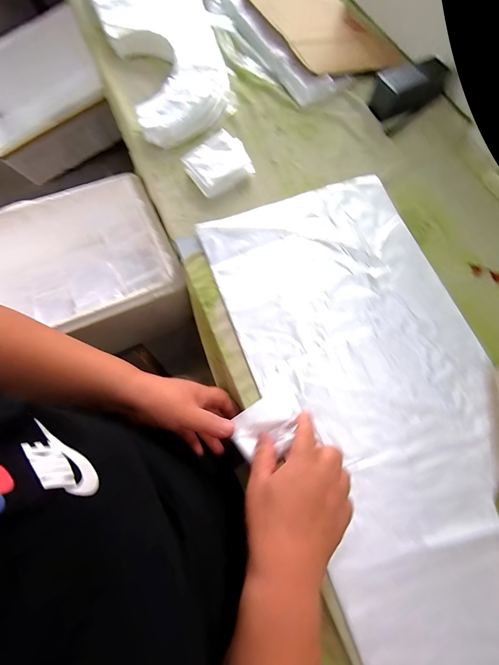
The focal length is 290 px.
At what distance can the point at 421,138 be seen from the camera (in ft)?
1.624

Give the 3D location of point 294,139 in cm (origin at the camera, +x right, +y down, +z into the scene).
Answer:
(8.0, -33.8, 50.1)

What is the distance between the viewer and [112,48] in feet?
1.844

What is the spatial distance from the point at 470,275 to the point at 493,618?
16.12 inches

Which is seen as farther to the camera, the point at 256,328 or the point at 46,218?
the point at 46,218

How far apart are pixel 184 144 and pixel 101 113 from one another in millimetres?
926

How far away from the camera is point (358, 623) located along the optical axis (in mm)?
293

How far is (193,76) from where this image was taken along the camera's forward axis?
49.1 centimetres

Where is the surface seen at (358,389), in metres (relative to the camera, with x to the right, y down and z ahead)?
(0.141, 0.073, 0.370)

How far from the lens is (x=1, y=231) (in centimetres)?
52.4

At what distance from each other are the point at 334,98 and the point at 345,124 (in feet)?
0.216

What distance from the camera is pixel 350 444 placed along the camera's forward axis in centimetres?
34.7

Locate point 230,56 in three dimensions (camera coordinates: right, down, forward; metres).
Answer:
(-0.038, -0.551, 0.571)

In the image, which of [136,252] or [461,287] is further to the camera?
[136,252]

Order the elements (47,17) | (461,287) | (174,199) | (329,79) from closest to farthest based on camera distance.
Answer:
(461,287) → (174,199) → (329,79) → (47,17)

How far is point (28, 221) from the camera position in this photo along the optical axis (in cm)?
52.2

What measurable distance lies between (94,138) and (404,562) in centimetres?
160.1

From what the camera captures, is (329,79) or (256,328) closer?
(256,328)

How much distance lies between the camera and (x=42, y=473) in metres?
0.162

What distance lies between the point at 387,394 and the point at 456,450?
0.100 m

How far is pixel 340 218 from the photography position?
443mm

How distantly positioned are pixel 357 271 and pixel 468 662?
0.446m

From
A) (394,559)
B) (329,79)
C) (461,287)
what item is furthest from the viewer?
(329,79)
